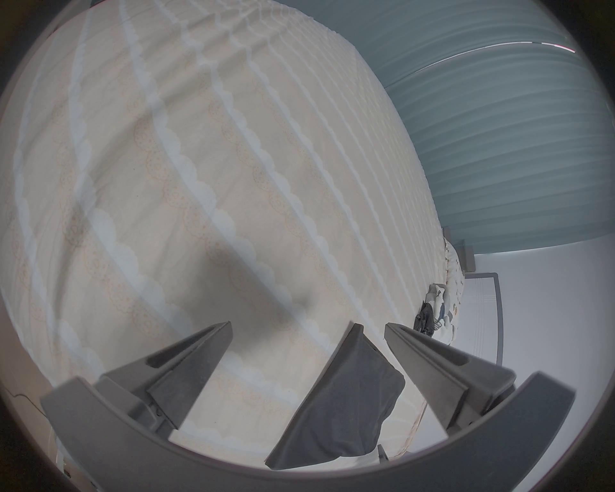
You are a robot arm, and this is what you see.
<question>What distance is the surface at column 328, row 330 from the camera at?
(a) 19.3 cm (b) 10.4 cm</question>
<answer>a</answer>
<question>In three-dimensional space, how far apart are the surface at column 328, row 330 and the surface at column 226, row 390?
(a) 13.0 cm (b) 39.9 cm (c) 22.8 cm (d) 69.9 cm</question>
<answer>a</answer>
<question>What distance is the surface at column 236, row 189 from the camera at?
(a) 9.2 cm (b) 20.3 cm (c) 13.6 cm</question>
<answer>c</answer>
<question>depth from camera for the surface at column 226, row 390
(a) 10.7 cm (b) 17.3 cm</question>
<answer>a</answer>
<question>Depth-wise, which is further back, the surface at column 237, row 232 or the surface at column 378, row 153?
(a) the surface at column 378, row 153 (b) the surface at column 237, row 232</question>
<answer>a</answer>
